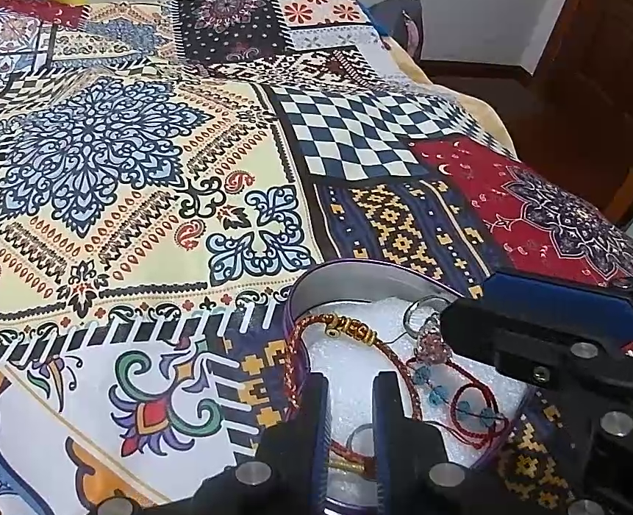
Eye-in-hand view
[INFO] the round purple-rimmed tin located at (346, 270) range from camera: 0.180 metres
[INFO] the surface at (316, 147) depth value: 0.262 metres
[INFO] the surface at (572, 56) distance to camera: 1.615 metres
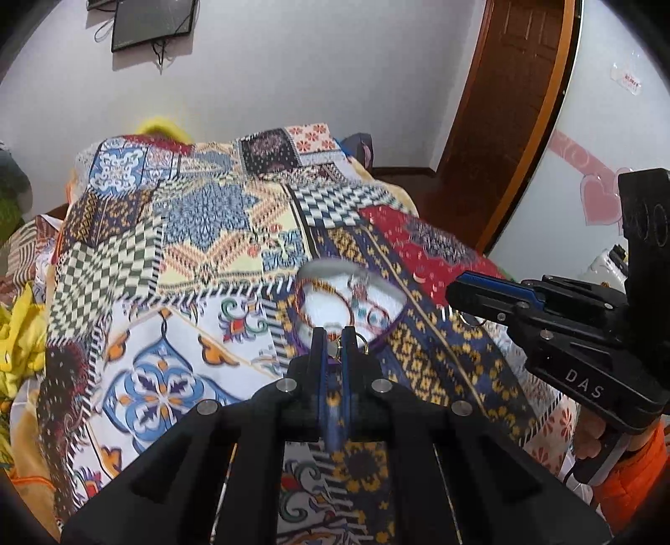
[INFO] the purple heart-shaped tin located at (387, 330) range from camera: 0.189 metres
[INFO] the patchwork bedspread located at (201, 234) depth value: 0.260 metres
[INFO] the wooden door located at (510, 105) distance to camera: 1.171 metres
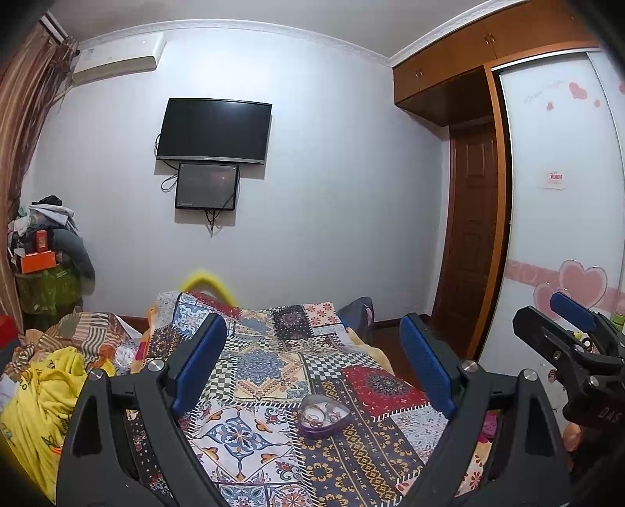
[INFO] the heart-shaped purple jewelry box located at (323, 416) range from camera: 0.373 metres
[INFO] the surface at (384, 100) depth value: 1.708 metres
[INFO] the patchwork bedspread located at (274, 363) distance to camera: 0.534 metres
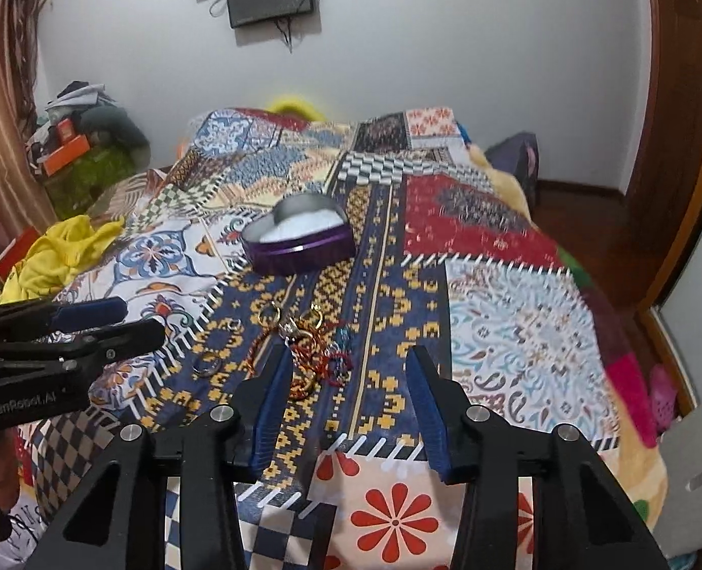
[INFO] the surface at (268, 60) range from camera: 1.160 metres
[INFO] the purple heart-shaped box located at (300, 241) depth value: 0.248 metres
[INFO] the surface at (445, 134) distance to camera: 0.678 metres
